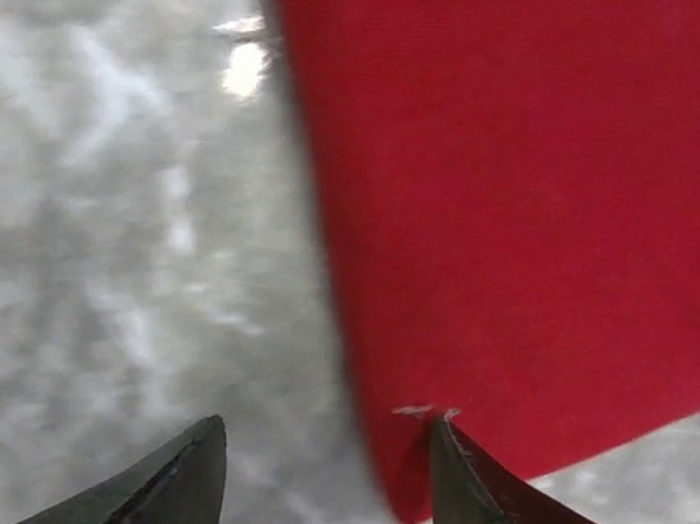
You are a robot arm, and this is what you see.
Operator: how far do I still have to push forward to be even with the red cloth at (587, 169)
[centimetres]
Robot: 4.7 cm
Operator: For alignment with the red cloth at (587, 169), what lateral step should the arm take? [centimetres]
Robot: Right: 6.0 cm
